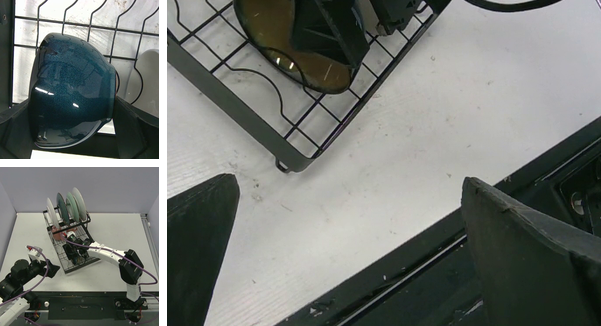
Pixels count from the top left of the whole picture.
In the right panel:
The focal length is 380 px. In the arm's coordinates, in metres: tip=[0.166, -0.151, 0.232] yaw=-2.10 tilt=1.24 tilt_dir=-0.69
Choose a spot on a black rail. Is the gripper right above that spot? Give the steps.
Black rail: pixel (414, 257)
Spot straight below the gripper: (257, 228)
Gap right in the picture ≈ 0.164 m
Gap up in the picture ≈ -0.023 m
Picture right, in the arm's axes = (cos(yaw), sin(yaw)) = (cos(-2.10), sin(-2.10)) = (-0.505, -0.863)
Picture up, in the arm's axes = (-sin(yaw), cos(yaw)) = (0.863, -0.505)
Move = gap right × picture right + gap up × picture up = 0.164 × (-0.505, -0.863) + (-0.023) × (0.863, -0.505) = (-0.103, -0.130) m
New position = tip + move = (0.166, -0.151) + (-0.103, -0.130) = (0.063, -0.281) m
Distance to move = √((-0.103)² + (-0.130)²) = 0.166 m
Lined up (within 0.02 m)? 0.166 ≥ 0.02, so no
